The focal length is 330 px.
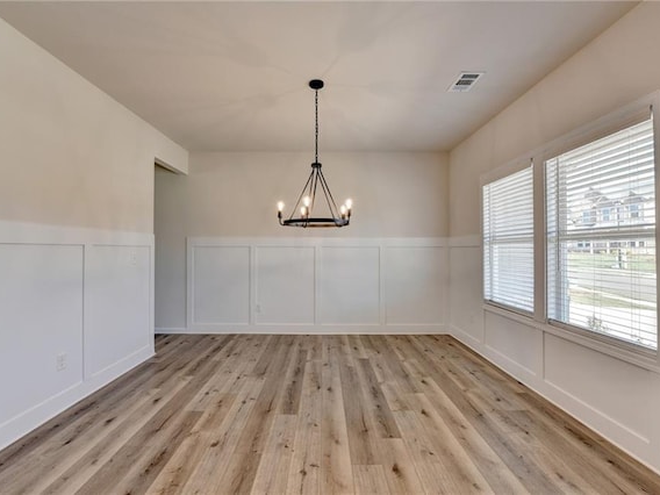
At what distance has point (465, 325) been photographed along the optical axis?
4.62 meters

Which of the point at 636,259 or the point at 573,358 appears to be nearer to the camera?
the point at 636,259

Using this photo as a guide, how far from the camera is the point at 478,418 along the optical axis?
256 centimetres

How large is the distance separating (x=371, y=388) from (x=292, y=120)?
118 inches

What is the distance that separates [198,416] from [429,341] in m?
3.27

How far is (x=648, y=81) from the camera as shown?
2059mm

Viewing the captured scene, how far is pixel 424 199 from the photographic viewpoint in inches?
206

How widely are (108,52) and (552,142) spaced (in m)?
3.63

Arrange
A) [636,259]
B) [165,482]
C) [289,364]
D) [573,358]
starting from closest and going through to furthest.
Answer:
[165,482], [636,259], [573,358], [289,364]

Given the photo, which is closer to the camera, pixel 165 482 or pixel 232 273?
pixel 165 482

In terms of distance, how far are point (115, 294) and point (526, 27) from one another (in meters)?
4.14

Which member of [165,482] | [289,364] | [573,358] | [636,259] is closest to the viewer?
[165,482]

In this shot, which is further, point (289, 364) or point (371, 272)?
point (371, 272)

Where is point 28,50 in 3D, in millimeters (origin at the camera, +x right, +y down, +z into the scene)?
(-2161, -1411, 2337)

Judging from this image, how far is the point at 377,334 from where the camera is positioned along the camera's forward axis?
5.11 meters

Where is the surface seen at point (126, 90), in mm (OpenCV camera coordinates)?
(-1922, -1482, 3095)

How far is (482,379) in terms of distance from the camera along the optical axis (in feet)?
11.0

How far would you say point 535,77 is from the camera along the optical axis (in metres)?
2.93

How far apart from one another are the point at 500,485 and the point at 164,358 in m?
3.57

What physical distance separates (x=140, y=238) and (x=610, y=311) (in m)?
4.39

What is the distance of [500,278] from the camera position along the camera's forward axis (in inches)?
150

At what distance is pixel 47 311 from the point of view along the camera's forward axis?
248 centimetres

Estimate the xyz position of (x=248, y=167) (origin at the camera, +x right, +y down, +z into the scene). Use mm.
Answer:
(-1271, -1231, 5134)
